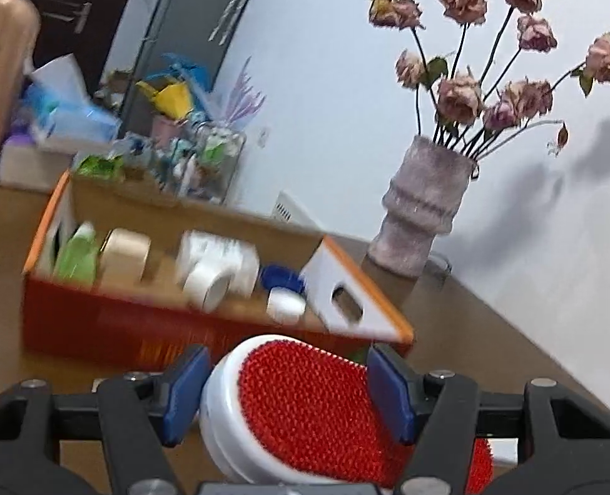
- Where in the image do you see any box, and how far from the camera (in meters)?
- 181,330, 0.313 m
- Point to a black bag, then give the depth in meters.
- No black bag in view, so I can't say.
- What's the range from the camera to the point at 112,32 in meters?
- 3.968 m
